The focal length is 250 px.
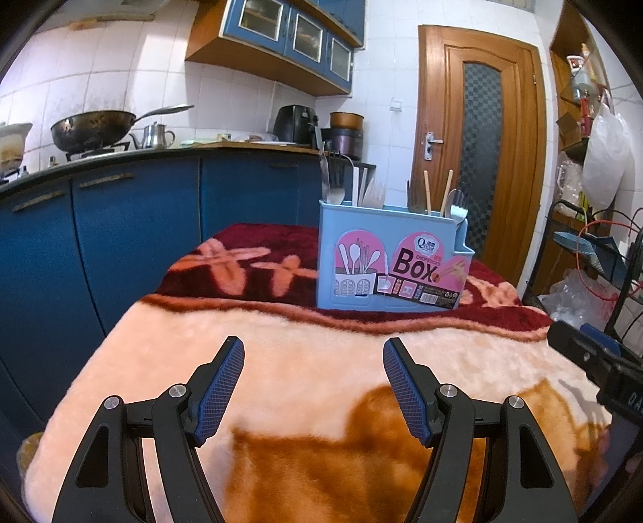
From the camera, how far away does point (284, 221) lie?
1009 millimetres

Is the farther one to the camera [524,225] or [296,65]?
[524,225]

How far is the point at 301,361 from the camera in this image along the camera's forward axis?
188mm

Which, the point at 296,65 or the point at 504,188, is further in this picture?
the point at 504,188

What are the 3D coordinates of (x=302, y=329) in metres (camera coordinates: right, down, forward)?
(-0.012, 0.049, 0.225)

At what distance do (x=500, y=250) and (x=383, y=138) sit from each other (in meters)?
1.040

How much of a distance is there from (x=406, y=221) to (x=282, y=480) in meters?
0.237

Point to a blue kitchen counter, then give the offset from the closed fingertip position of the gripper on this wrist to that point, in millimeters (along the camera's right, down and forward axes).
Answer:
[121, 201], offset (-477, -215, 318)

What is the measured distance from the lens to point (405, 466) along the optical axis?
4.25 inches

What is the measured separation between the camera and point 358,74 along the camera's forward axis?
131.9 centimetres

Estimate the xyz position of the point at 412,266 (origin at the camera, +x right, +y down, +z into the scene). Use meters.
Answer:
(0.102, -0.009, 0.250)

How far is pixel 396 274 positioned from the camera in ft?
0.830

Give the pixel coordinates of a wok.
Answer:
(95,129)

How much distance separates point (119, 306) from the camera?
51.4 centimetres

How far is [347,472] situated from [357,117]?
165.0cm

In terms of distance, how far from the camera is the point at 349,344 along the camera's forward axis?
21.0 cm

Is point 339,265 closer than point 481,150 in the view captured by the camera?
Yes

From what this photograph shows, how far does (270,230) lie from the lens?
20.05 inches

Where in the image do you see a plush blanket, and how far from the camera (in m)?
(322,362), 0.189 m

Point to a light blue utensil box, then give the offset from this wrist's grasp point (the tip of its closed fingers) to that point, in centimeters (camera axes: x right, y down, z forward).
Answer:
(392, 268), offset (7.9, -4.2, 11.9)

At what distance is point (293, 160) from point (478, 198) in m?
1.089
